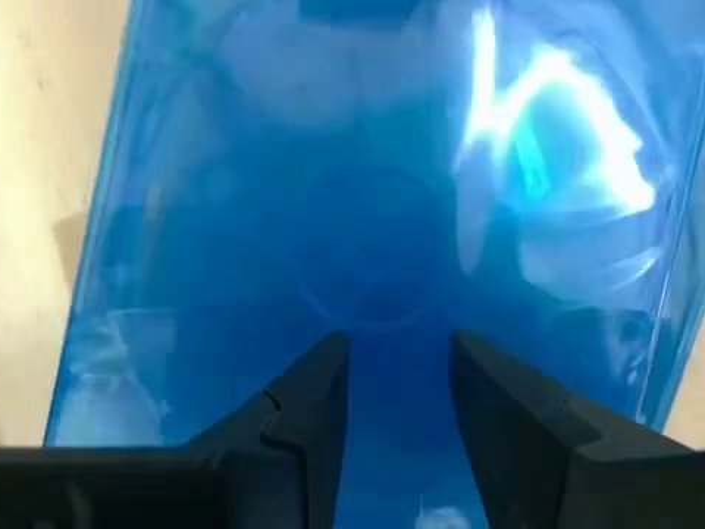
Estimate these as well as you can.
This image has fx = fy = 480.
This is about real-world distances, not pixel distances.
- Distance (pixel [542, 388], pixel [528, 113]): 72 mm
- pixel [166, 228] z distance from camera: 128 mm
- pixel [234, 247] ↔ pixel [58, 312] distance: 60 mm
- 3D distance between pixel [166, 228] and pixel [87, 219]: 28 mm
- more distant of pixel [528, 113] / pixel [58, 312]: pixel [58, 312]
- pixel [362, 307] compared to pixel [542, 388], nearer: pixel [542, 388]
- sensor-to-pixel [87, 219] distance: 138 mm
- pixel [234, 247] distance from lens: 125 mm
